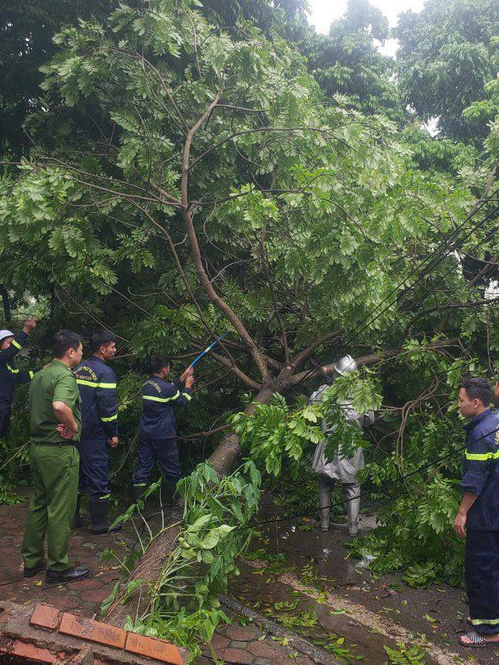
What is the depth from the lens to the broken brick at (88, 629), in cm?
239.5
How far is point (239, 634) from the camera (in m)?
3.79
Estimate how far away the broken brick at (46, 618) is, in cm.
238.5
